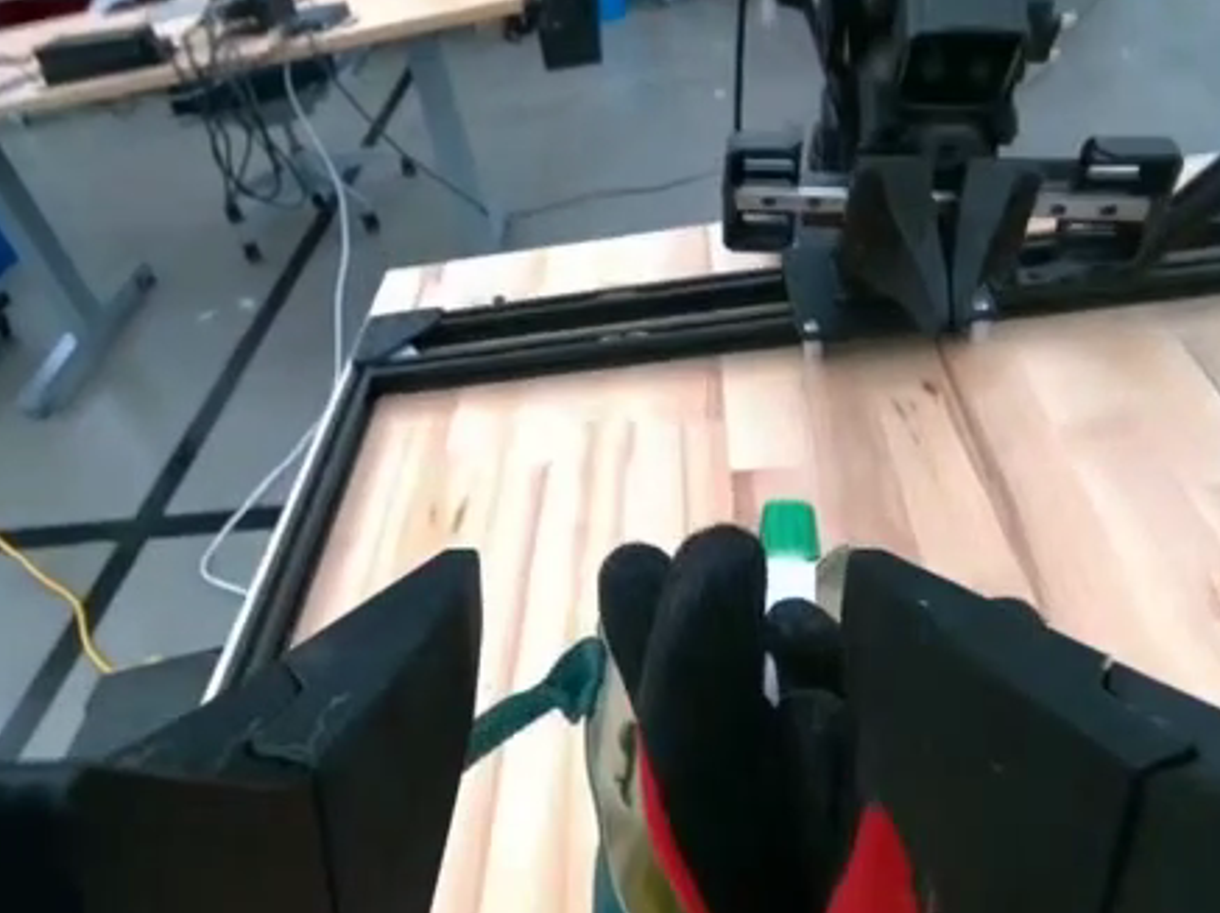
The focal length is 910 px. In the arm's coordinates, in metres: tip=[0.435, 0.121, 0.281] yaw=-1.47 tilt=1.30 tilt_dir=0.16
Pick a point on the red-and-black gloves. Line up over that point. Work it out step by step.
Red-and-black gloves: at (735, 727)
Where the gripper would land: (740, 900)
Offset right in the image ≈ 0.005 m
Offset up in the image ≈ 0.018 m
Image right, in the arm's axes = (cos(yaw), sin(yaw)) = (cos(-1.47), sin(-1.47)) = (0.101, -0.995)
Image up, in the arm's axes = (-sin(yaw), cos(yaw)) = (0.995, 0.101)
Move = offset right × image right + offset up × image up = 0.005 × (0.101, -0.995) + 0.018 × (0.995, 0.101) = (0.018, -0.003) m
Target = tip + move = (0.435, 0.121) + (0.018, -0.003) = (0.453, 0.118) m
Distance to move = √(0.018² + (-0.003)²) = 0.018 m
Already lined up (within 0.02 m)? 0.018 < 0.02, so yes
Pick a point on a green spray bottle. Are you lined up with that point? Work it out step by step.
Green spray bottle: at (788, 537)
Where the gripper would land: (740, 900)
Offset right in the image ≈ 0.022 m
Offset up in the image ≈ 0.082 m
Image right, in the arm's axes = (cos(yaw), sin(yaw)) = (cos(-1.47), sin(-1.47)) = (0.101, -0.995)
Image up, in the arm's axes = (-sin(yaw), cos(yaw)) = (0.995, 0.101)
Move = offset right × image right + offset up × image up = 0.022 × (0.101, -0.995) + 0.082 × (0.995, 0.101) = (0.084, -0.014) m
Target = tip + move = (0.435, 0.121) + (0.084, -0.014) = (0.519, 0.107) m
Distance to move = √(0.084² + (-0.014)²) = 0.085 m
Lined up (within 0.02 m)? 0.085 ≥ 0.02, so no
